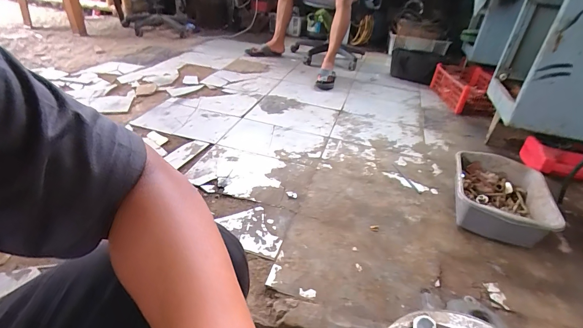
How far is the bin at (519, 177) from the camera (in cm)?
96.6
